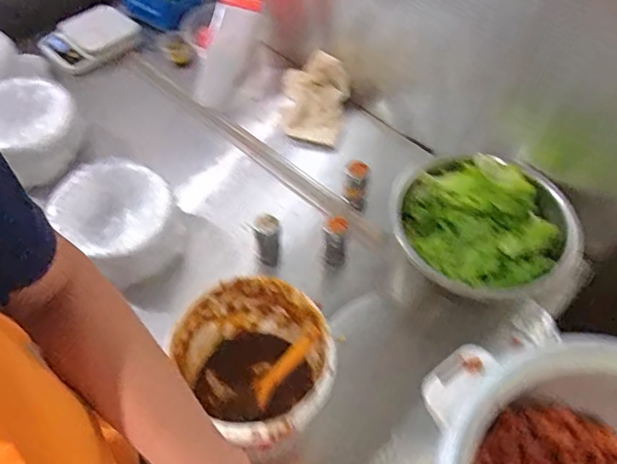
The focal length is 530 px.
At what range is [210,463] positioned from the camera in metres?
0.39

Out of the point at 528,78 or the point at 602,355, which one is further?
the point at 528,78

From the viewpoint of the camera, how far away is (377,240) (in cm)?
85.1

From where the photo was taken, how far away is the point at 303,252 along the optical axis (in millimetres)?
873

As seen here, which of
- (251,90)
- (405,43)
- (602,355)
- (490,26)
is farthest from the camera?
(251,90)

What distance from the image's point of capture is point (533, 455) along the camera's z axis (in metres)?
0.54

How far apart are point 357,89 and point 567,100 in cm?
37.9

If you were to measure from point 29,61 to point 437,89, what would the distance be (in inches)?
32.14

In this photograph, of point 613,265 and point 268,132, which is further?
point 268,132

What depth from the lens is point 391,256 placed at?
0.84 meters

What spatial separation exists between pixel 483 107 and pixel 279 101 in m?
0.39

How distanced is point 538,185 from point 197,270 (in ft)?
1.91

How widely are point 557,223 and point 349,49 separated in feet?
1.66

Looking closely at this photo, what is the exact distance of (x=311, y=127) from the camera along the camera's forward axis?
1.01m

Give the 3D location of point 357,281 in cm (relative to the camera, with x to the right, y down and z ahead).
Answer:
(7.8, 7.8, 83.7)

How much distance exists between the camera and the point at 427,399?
1.723ft

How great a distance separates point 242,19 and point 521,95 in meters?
0.55

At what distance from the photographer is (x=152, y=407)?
41.0 cm

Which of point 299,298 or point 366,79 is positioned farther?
point 366,79

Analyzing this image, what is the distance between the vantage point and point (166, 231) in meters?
0.83

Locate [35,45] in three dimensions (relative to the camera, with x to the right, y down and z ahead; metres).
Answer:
(-0.577, -0.393, 1.114)

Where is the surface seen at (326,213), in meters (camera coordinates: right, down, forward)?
(0.031, -0.031, 0.896)

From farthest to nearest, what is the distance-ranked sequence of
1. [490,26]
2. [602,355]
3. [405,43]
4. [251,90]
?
[251,90] → [405,43] → [490,26] → [602,355]
